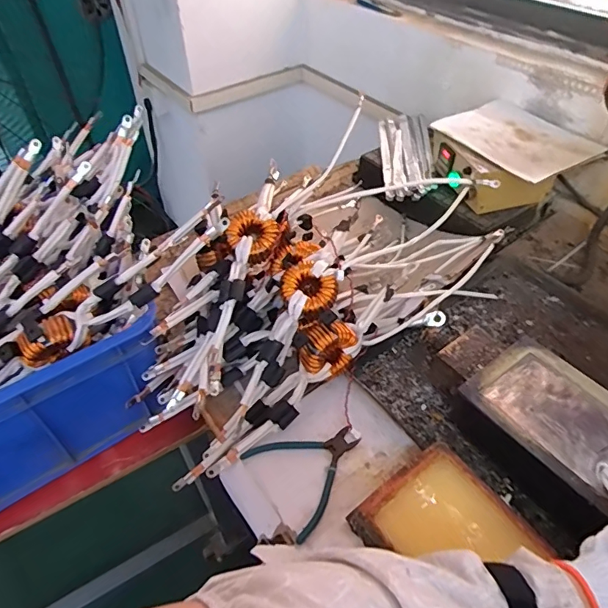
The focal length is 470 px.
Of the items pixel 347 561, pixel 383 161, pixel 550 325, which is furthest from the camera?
pixel 383 161

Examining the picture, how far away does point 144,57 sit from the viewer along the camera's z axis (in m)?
1.523

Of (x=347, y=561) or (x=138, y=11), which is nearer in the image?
(x=347, y=561)

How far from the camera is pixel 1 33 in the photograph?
3.503 ft

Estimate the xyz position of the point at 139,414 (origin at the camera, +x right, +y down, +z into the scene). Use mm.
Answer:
(-251, 169, 717)

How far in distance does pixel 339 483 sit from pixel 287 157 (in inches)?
51.73

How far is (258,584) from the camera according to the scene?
271mm

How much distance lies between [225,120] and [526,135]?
0.941m

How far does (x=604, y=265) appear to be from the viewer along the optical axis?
0.862 metres

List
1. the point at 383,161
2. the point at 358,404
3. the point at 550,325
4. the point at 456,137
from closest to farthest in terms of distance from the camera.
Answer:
1. the point at 358,404
2. the point at 550,325
3. the point at 456,137
4. the point at 383,161

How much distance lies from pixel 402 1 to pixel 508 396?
108.0 centimetres

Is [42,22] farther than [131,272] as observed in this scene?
Yes

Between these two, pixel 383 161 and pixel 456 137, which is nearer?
pixel 456 137

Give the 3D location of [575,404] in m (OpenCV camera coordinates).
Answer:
(0.322, 0.119, 0.557)

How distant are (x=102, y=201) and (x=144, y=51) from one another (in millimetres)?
1099

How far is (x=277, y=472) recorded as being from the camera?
1.941ft

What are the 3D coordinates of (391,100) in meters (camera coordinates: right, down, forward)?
(0.233, -0.538, 1.242)

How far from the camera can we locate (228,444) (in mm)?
630

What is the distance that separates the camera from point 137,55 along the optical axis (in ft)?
5.013

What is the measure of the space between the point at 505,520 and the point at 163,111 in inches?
60.65

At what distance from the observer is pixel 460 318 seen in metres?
0.765

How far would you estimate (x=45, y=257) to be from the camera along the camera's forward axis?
675mm

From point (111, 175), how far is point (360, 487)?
0.554 m
